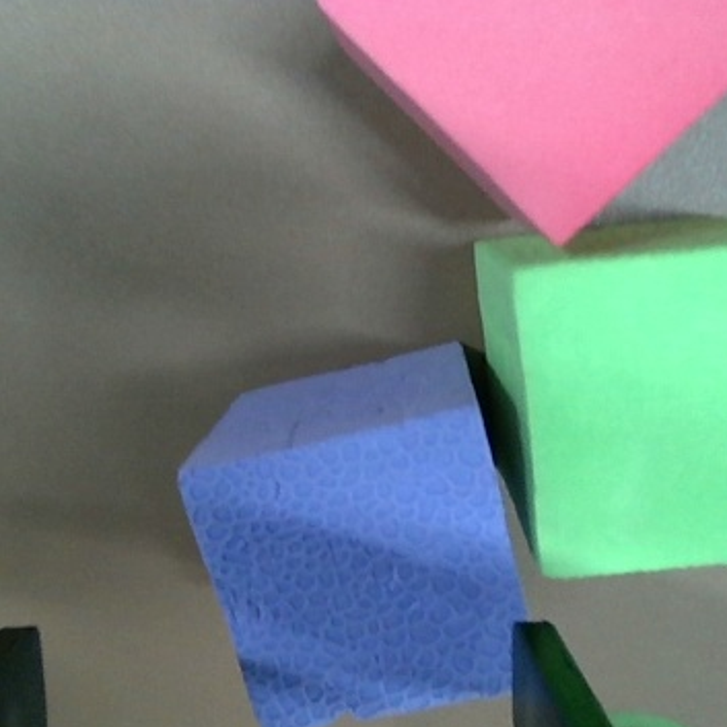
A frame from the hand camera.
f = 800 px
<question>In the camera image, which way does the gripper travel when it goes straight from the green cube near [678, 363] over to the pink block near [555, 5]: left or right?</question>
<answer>left</answer>
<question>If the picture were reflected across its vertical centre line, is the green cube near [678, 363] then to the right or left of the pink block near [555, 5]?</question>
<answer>left</answer>
